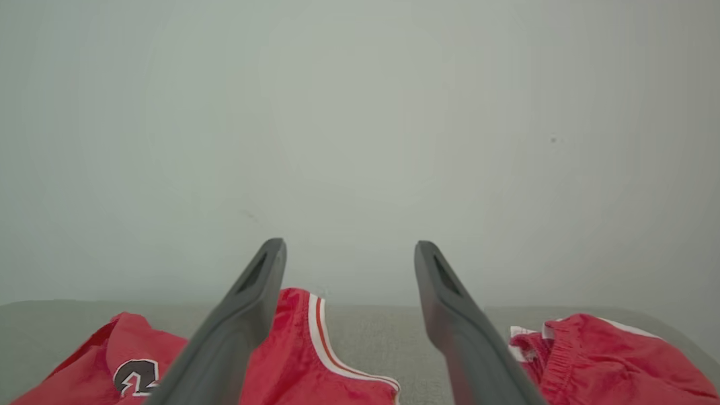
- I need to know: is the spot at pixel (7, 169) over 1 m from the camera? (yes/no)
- No.
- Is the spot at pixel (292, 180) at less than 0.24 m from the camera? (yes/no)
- No.
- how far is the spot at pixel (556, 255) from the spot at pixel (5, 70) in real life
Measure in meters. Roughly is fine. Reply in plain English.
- The distance of the spot at pixel (5, 70) from the spot at pixel (556, 255) is about 1.06 m.
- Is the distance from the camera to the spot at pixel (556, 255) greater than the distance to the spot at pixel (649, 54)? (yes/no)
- Yes.
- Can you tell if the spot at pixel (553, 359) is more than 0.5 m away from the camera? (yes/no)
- No.
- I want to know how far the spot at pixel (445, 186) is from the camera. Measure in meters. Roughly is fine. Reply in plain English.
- The estimated depth of the spot at pixel (445, 186) from the camera is 0.54 m.
